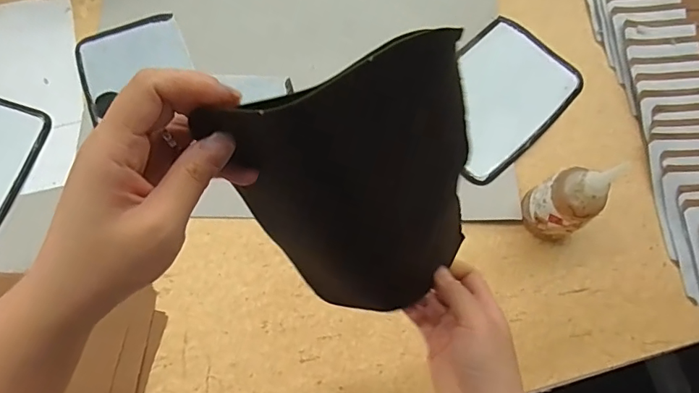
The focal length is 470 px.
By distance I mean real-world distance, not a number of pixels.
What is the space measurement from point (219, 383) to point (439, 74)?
422 millimetres

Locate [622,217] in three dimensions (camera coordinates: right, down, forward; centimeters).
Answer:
(33.5, 2.6, 58.6)

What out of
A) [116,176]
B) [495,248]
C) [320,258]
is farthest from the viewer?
[495,248]

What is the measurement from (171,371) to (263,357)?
10.0 centimetres

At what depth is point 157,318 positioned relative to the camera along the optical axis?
20.60 inches

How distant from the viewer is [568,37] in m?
0.652

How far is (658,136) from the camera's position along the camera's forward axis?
0.596m

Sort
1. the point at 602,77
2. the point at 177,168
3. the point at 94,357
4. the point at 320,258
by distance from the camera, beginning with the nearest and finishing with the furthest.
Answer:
the point at 177,168
the point at 320,258
the point at 94,357
the point at 602,77

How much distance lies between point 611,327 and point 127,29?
2.312ft

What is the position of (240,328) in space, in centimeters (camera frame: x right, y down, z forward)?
(-12.3, 14.9, 52.7)

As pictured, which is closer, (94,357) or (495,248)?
(94,357)

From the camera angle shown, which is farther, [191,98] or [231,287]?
[231,287]

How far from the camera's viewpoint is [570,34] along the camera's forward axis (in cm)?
65.4

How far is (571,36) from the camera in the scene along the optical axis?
2.143ft

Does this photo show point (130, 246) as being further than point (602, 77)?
No

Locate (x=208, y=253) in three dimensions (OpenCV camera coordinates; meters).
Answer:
(-0.168, 0.068, 0.552)

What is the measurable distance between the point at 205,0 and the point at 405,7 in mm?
268

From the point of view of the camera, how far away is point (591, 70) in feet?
2.092

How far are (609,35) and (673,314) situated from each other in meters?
0.366

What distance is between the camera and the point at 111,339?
50.2 cm

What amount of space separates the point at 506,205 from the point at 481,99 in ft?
0.463

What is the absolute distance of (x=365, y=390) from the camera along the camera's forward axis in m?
0.511

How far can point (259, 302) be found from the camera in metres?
0.538
